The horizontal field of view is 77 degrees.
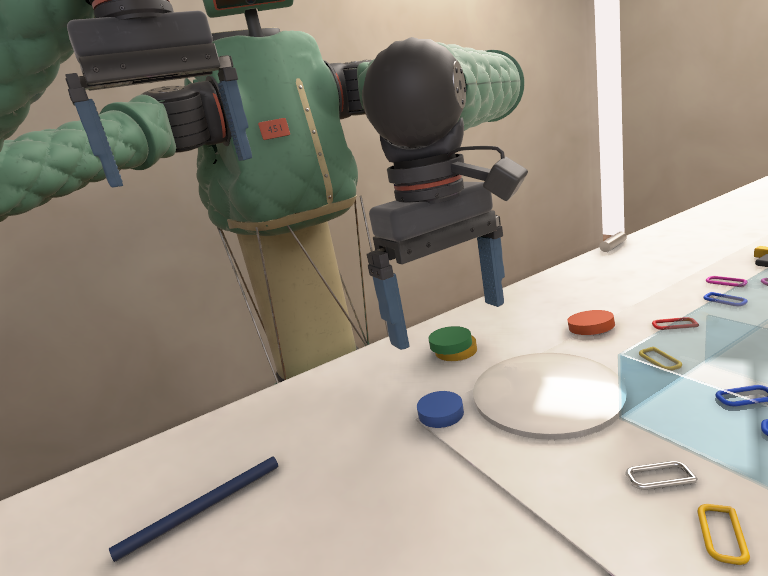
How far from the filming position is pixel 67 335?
1.66 m

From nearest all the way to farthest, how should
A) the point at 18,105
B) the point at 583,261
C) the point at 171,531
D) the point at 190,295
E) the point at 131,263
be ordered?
1. the point at 171,531
2. the point at 18,105
3. the point at 583,261
4. the point at 131,263
5. the point at 190,295

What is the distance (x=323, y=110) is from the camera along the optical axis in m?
1.21

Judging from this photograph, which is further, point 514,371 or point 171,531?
point 514,371

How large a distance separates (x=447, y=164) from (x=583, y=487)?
26.2cm

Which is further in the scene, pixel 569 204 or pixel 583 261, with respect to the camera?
pixel 569 204

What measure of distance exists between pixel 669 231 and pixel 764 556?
23.40 inches

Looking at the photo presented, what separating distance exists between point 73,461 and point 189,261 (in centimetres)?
82.7

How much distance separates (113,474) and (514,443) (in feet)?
1.10

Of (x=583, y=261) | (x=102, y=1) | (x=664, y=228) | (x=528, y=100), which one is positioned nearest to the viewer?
(x=102, y=1)

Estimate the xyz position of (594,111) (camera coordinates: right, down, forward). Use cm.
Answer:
(117.2, -98.2, 270.6)

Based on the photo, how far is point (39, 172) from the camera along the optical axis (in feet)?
2.47

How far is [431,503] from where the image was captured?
1.049 ft

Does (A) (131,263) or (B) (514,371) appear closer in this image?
(B) (514,371)

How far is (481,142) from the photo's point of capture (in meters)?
2.36

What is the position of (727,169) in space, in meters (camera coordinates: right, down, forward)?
(1.561, -0.539, 2.210)

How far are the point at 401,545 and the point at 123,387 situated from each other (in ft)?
5.87

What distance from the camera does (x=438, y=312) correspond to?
2.45 metres

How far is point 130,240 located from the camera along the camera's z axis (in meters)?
1.70

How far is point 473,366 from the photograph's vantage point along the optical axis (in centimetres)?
47.3

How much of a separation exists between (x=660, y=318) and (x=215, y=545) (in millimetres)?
445

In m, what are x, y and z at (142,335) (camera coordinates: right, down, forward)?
(-0.885, 0.174, 1.781)

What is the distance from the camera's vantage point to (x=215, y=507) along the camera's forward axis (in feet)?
1.16
